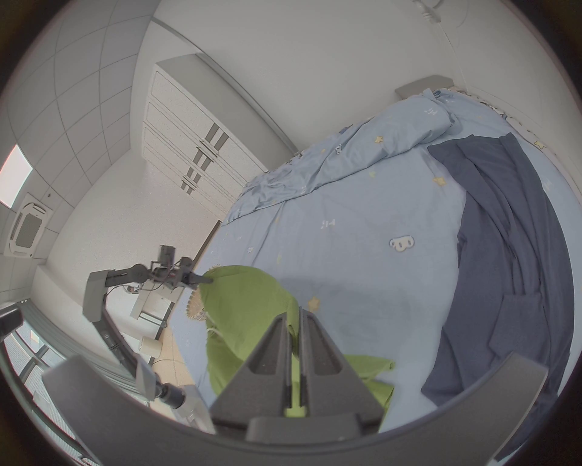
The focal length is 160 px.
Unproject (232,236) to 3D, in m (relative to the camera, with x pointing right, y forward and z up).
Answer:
(-0.383, 1.008, -0.017)

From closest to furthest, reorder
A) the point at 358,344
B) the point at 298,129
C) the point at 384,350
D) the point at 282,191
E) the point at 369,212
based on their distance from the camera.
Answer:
the point at 384,350 → the point at 358,344 → the point at 369,212 → the point at 282,191 → the point at 298,129

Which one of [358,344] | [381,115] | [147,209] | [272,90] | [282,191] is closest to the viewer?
[358,344]

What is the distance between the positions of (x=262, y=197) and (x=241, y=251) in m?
0.36

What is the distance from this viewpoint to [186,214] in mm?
2531

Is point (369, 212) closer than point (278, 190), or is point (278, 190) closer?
point (369, 212)

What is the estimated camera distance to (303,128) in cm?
141.8

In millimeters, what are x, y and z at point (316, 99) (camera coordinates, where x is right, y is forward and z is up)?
(236, 1135, 1202)

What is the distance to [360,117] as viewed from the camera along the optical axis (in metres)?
1.13

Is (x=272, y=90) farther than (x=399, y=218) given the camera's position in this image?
Yes

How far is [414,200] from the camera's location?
31.0 centimetres

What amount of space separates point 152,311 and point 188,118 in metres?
3.37

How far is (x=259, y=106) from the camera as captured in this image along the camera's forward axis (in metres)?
1.32

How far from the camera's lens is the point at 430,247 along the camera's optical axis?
0.24m

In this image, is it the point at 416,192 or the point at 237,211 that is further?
the point at 237,211

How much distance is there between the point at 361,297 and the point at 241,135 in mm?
1464

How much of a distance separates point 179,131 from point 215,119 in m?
0.53

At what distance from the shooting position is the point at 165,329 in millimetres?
2448

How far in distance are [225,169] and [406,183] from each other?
5.295ft

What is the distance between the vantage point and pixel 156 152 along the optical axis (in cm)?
151.9

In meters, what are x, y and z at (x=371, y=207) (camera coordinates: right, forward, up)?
(0.220, 0.393, 0.069)

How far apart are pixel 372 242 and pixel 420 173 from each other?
0.24 meters

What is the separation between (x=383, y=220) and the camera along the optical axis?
34.7 centimetres
